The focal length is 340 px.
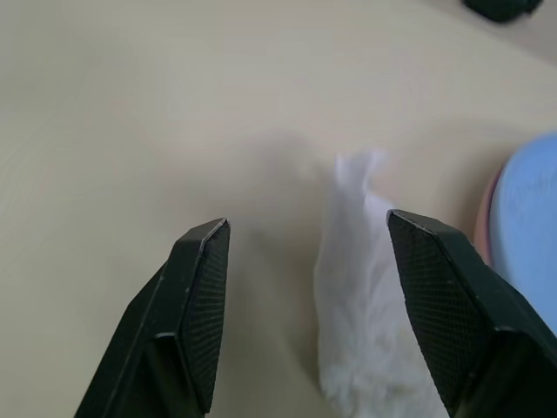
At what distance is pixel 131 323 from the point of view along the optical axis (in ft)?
0.201

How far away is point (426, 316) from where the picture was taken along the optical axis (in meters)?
0.077

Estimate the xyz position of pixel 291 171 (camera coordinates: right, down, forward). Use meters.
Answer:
(0.007, -0.017, 0.171)

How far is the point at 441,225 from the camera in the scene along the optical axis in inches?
3.24

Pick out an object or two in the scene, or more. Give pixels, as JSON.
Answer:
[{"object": "crumpled white wipe", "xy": [361, 297]}]

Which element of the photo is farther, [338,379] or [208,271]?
[338,379]

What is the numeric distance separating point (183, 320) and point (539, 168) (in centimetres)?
19.4

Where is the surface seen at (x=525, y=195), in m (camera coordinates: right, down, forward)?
(0.121, -0.005, 0.169)

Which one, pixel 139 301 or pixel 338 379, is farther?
pixel 338 379

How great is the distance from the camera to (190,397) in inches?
2.56

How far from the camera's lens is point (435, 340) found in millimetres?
73

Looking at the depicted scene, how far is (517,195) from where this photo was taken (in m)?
0.165

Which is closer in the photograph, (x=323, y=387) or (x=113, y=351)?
(x=113, y=351)

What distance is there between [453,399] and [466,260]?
0.027 m

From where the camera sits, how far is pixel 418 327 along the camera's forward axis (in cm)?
8.1

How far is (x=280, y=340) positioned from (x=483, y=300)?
0.072 metres

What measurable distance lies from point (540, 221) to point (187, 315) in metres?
0.181

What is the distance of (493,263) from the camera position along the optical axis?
146 millimetres
